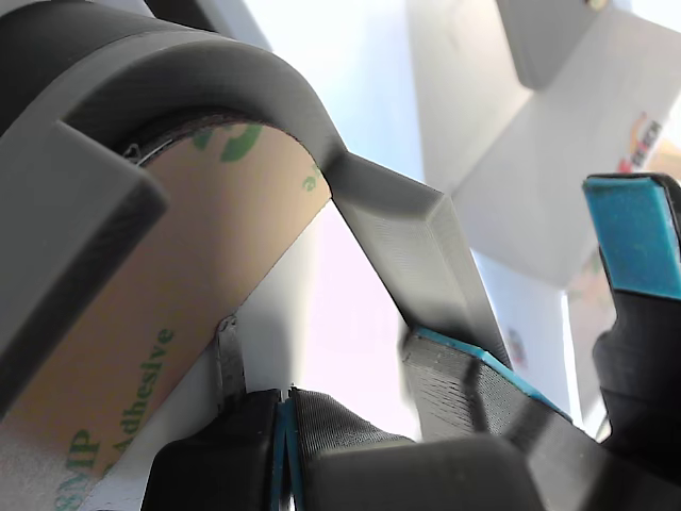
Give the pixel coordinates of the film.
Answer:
(161,320)

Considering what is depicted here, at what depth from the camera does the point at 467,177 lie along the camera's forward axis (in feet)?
1.105

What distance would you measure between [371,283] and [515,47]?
227mm

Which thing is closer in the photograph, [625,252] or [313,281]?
[313,281]

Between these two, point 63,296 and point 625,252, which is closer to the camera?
point 63,296

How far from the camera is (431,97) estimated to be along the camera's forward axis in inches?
11.47

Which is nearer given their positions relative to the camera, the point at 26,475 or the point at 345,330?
the point at 26,475

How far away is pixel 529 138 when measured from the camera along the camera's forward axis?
1.116 ft

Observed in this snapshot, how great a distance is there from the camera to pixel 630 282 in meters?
0.168

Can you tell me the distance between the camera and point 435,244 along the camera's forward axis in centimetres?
11.7

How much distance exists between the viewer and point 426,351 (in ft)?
0.471

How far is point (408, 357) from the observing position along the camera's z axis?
150 mm

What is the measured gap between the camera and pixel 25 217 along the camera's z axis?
0.072 metres

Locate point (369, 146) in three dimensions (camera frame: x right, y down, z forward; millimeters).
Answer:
(7, -48, 275)

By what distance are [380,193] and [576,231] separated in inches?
8.44

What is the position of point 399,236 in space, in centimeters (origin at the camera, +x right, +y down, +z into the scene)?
(0.8, -0.6, 11.9)

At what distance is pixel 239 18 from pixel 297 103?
0.403 ft
